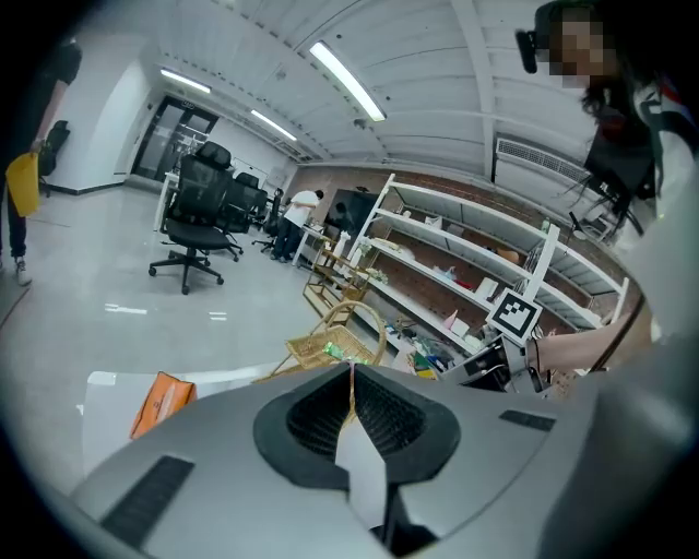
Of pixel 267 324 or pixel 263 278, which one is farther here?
pixel 263 278

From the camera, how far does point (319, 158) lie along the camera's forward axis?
13.575ft

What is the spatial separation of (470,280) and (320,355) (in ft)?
7.08

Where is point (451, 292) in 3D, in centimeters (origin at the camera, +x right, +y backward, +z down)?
(129.3, -195.7, 12.2)

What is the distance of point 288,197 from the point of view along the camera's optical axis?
189.41 inches

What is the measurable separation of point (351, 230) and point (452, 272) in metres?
1.59

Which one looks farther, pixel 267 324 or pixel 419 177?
pixel 419 177

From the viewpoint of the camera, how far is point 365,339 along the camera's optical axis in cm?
181.6

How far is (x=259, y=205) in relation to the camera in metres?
4.03

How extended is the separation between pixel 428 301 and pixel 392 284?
1.942ft

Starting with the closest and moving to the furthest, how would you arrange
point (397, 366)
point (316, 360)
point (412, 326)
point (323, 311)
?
point (316, 360), point (397, 366), point (323, 311), point (412, 326)

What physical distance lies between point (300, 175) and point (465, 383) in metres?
6.01

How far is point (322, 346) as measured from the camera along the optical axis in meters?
0.39

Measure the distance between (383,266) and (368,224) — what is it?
0.75 metres

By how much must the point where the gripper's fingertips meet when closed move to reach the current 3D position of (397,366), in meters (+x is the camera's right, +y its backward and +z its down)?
(0.415, -1.323, 0.739)

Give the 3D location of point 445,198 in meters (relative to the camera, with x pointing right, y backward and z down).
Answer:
(1.002, -1.529, -0.916)

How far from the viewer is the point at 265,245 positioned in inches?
114.15

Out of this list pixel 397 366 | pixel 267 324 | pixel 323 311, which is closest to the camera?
pixel 267 324

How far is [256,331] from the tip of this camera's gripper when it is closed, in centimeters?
125.6

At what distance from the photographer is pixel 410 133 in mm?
1969

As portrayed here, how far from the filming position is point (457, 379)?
198 mm

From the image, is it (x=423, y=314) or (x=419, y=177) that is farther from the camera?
(x=419, y=177)

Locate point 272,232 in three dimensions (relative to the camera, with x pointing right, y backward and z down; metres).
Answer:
(-1.448, -2.756, -0.925)

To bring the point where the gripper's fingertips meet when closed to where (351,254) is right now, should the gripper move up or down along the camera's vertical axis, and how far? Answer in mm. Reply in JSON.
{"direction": "up", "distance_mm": 423}

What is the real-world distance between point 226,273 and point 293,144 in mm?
4339

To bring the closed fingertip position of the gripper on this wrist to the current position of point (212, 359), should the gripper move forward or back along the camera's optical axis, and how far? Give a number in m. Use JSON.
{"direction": "forward", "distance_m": 0.589}

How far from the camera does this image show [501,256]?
1198mm
